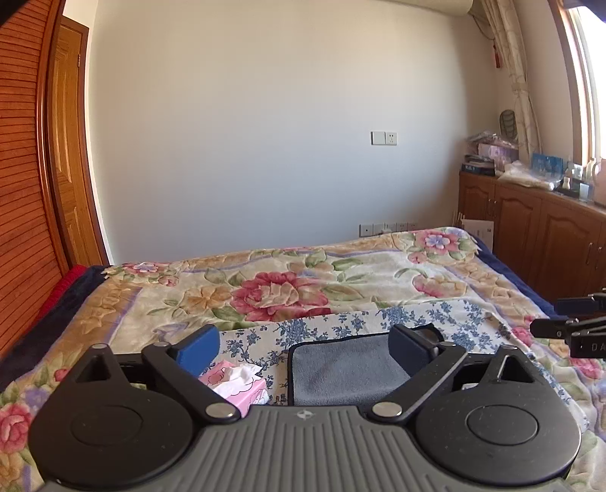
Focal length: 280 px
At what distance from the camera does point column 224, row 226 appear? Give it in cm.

169.4 centimetres

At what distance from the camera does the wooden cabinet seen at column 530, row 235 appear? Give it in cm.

111.6 centimetres

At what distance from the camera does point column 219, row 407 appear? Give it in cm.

6.0 centimetres

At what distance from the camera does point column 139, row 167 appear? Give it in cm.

147.8 centimetres

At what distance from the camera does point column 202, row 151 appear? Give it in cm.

150.0 centimetres

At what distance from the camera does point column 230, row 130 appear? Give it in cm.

147.3 centimetres

